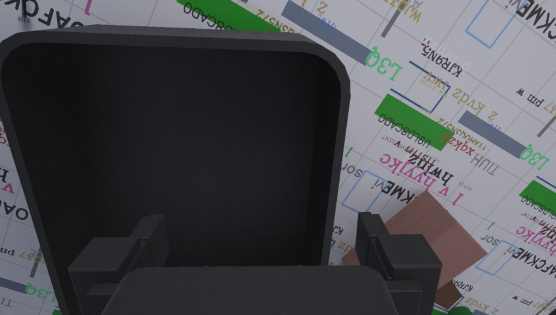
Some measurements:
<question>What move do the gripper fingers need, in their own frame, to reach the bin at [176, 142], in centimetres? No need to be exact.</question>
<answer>Left: 8 centimetres, then up: 1 centimetre, then forward: 13 centimetres</answer>
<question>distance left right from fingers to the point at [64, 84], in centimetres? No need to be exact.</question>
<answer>Left: 16 centimetres</answer>
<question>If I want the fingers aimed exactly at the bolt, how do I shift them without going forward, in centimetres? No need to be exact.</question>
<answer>Left: 18 centimetres, then up: 11 centimetres</answer>
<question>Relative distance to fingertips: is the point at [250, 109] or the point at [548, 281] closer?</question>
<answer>The point at [250, 109]</answer>
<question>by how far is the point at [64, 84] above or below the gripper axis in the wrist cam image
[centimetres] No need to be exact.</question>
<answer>Up: 6 centimetres</answer>
